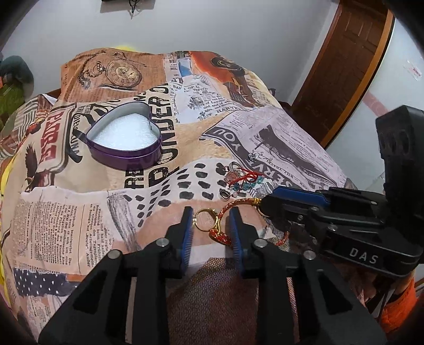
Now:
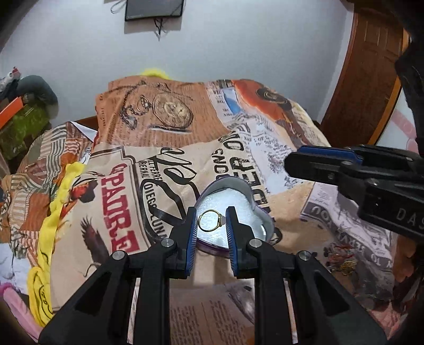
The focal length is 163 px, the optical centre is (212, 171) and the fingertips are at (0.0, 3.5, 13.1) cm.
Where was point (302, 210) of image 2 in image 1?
[204, 132]
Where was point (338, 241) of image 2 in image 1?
[246, 165]
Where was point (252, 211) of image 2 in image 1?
[150, 130]
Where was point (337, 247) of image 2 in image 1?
[242, 170]
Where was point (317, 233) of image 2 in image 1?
[211, 148]
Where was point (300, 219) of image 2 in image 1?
[199, 138]
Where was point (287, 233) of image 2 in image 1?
[183, 151]
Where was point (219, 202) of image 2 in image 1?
[121, 122]
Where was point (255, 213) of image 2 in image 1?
[152, 132]
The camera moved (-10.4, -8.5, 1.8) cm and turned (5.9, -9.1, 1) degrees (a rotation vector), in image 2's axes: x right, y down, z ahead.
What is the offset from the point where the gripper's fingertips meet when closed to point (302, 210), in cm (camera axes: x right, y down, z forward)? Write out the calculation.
In image 1: (204, 132)
Lens distortion: too large to triangulate
Depth ≈ 20.0 cm
Right of the camera ≈ 12.7 cm
Down from the camera ≈ 5.6 cm
From the fingertips = (right, down, depth) − fingertips = (12.7, 5.6, 20.0) − (0.0, 3.5, 13.1) = (12.7, 2.1, 6.9) cm
Would the fingertips close on that exact spot? no
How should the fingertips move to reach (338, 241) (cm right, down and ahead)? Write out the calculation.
In image 1: (246, 165)
Lens distortion: too large to triangulate
Depth ≈ 15.7 cm
Right of the camera ≈ 17.2 cm
Down from the camera ≈ 9.6 cm
From the fingertips = (right, down, depth) − fingertips = (17.2, 9.6, 15.7) − (0.0, 3.5, 13.1) = (17.2, 6.1, 2.6) cm
Would the fingertips close on that exact spot? no
